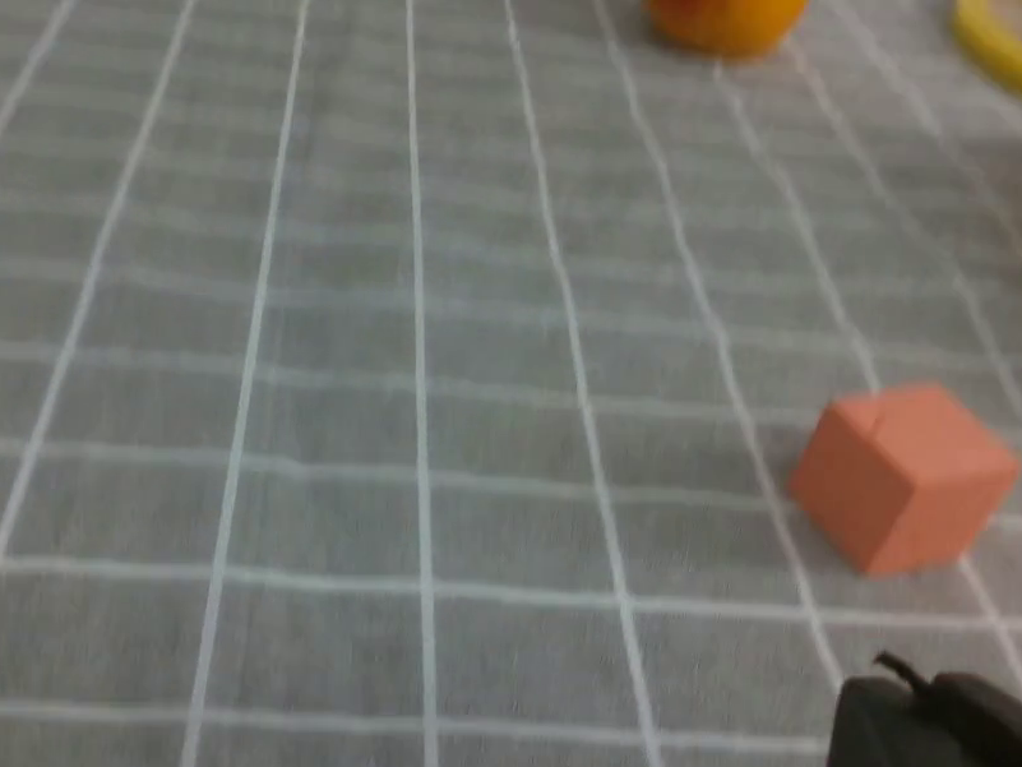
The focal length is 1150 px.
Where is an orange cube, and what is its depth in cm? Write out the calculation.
Pixel: (903, 475)
Endpoints: (824, 408), (972, 544)
Span in pixels = √((972 - 824)² + (544 - 408)²) = 201 px
Real span ≈ 5.3 cm
Distance = focal length × real span / span in pixels = 1150 × 5.3 / 201 = 30.3 cm
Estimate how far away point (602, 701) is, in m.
0.252
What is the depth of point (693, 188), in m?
0.447
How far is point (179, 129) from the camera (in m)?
0.411
